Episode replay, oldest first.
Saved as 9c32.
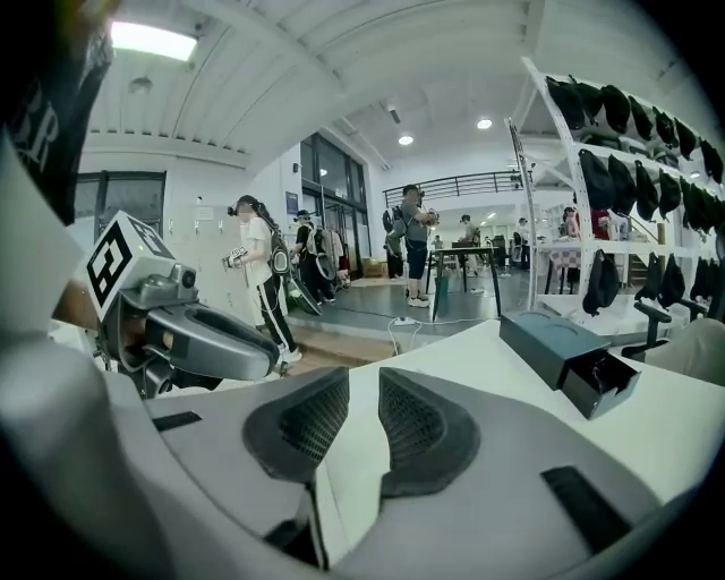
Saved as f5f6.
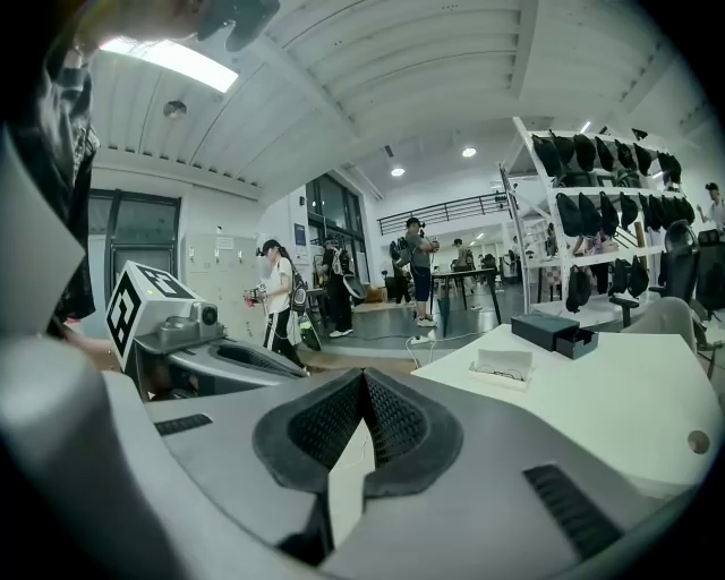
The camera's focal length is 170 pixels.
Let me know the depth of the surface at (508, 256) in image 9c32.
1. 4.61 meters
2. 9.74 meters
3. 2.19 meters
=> 1
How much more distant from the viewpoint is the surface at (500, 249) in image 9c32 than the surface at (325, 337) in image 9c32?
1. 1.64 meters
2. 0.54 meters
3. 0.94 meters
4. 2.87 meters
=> 4
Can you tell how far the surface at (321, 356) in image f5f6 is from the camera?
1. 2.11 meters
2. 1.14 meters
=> 1
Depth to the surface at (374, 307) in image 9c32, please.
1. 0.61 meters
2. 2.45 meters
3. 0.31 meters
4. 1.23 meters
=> 2
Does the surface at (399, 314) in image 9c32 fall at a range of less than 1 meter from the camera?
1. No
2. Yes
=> 1
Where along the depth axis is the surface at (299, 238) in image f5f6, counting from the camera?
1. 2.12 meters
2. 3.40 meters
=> 2
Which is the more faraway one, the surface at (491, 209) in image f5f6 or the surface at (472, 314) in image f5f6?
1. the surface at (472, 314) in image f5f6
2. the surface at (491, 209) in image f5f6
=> 2
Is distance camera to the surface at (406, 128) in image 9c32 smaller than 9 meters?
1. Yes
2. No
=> 1
